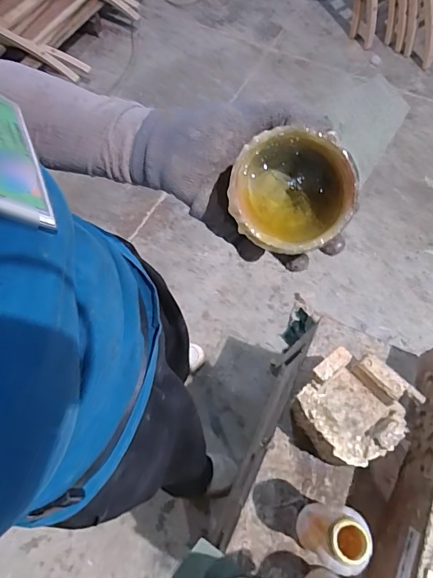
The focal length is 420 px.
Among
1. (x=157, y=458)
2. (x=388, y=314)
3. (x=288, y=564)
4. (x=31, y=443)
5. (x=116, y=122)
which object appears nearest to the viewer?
(x=31, y=443)

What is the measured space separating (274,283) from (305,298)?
4.56 inches

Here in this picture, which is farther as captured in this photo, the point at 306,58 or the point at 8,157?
the point at 306,58

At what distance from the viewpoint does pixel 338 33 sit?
6.320 feet

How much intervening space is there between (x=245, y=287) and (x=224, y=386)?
324 millimetres

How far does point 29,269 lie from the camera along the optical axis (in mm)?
244

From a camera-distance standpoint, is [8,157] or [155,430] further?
[155,430]

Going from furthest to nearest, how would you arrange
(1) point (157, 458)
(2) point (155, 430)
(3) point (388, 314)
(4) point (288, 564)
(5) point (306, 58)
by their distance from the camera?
1. (5) point (306, 58)
2. (3) point (388, 314)
3. (4) point (288, 564)
4. (1) point (157, 458)
5. (2) point (155, 430)

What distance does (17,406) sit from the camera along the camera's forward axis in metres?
0.225

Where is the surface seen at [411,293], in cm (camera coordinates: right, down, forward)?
(63.3, 0.6, 136.1)

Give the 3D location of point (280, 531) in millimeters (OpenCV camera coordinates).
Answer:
(92, 338, 632)

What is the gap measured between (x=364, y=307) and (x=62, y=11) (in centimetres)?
207.0

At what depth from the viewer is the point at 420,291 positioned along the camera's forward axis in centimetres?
136.4

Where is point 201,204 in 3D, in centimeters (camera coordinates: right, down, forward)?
(-1.1, -6.4, 31.0)

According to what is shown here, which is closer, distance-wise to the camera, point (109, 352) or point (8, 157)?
point (8, 157)

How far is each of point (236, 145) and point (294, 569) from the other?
0.586m

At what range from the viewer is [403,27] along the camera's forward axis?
1863 millimetres

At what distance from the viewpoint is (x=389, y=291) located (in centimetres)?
137.0

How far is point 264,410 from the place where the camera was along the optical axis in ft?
4.129

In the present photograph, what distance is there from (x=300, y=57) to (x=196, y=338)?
1463 millimetres

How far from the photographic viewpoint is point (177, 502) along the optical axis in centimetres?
121.6

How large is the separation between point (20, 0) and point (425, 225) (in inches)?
89.20

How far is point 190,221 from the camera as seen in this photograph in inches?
59.30
